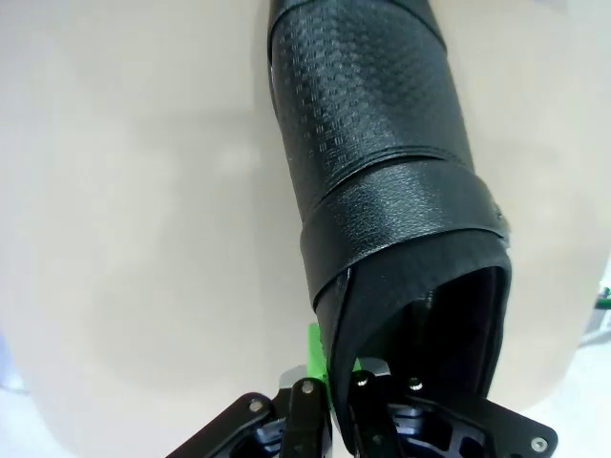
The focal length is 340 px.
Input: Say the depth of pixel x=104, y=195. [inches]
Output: Close to 6.9 inches.
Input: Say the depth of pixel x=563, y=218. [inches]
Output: Close to 9.9 inches.
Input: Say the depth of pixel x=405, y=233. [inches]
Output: Close to 3.6 inches.
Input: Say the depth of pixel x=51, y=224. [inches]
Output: Close to 6.8 inches.
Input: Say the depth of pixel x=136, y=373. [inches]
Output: Close to 8.7 inches.
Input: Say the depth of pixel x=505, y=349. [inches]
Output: Close to 11.5 inches.
